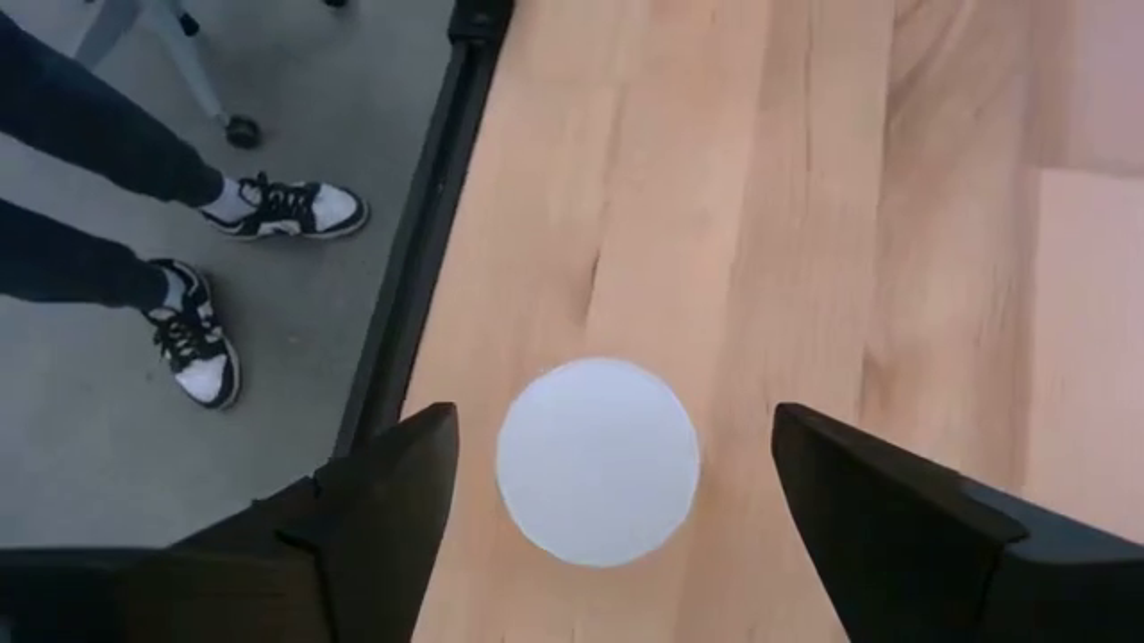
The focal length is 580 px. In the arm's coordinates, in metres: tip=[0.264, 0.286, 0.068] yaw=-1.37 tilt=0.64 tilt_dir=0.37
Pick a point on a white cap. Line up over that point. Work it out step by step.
White cap: pixel (596, 459)
Going straight down, the gripper lands at: (625, 431)
Gap right in the picture ≈ -0.006 m
Gap up in the picture ≈ -0.007 m
Picture right, in the arm's axes = (cos(yaw), sin(yaw)) = (cos(-1.37), sin(-1.37)) = (0.199, -0.980)
Picture up, in the arm's axes = (-sin(yaw), cos(yaw)) = (0.980, 0.199)
Move = gap right · picture right + gap up · picture up = -0.006 · (0.199, -0.980) + (-0.007) · (0.980, 0.199) = (-0.008, 0.004) m
Target = tip + move = (0.264, 0.286) + (-0.008, 0.004) = (0.256, 0.290) m
Distance to move = √((-0.008)² + 0.004²) = 0.009 m
Already lined up (within 0.02 m)? 0.009 < 0.02, so yes
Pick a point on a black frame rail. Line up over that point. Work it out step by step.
Black frame rail: pixel (403, 306)
Going straight down, the gripper lands at: (625, 431)
Gap right in the picture ≈ -0.080 m
Gap up in the picture ≈ 0.050 m
Picture right, in the arm's axes = (cos(yaw), sin(yaw)) = (cos(-1.37), sin(-1.37)) = (0.199, -0.980)
Picture up, in the arm's axes = (-sin(yaw), cos(yaw)) = (0.980, 0.199)
Move = gap right · picture right + gap up · picture up = -0.080 · (0.199, -0.980) + 0.050 · (0.980, 0.199) = (0.033, 0.088) m
Target = tip + move = (0.264, 0.286) + (0.033, 0.088) = (0.297, 0.374) m
Distance to move = √(0.033² + 0.088²) = 0.094 m
Already lined up (within 0.02 m)? 0.094 ≥ 0.02, so no
